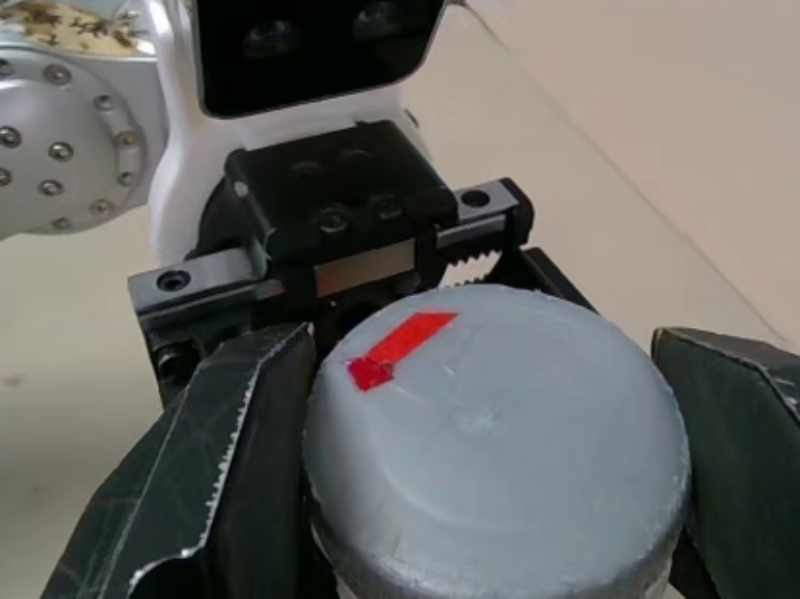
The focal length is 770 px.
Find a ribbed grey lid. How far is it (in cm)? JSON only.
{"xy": [503, 484], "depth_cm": 8.3}
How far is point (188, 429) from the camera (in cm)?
6.9
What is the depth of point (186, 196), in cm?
15.1
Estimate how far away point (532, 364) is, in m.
0.095
